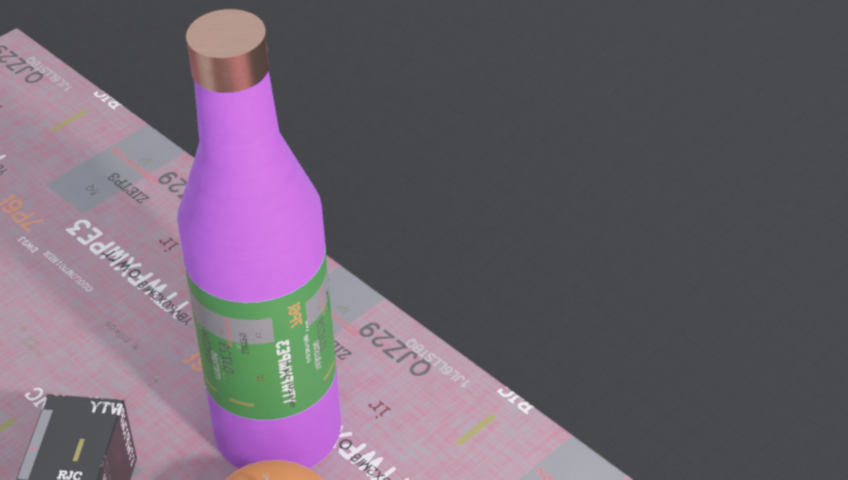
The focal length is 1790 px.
which is nearer, the bottle at x=255, y=259 or the point at x=647, y=211
[A] the point at x=647, y=211
[B] the bottle at x=255, y=259
Answer:
[B] the bottle at x=255, y=259
How much distance separates the camera from the point at x=678, y=136?
[A] 0.55 meters
[B] 1.10 meters
[C] 2.18 meters
[D] 0.28 meters
Answer:
[C] 2.18 meters
How much more distant than the point at x=234, y=461 is the point at x=487, y=227?
[A] 2.15 meters
[B] 1.25 meters
[C] 0.73 meters
[D] 3.69 meters
Answer:
[B] 1.25 meters
Calculate the distance from the point at x=705, y=120 to the bottle at x=255, y=259.
[A] 0.88 meters
[B] 0.29 meters
[C] 1.54 meters
[D] 0.51 meters
Answer:
[C] 1.54 meters
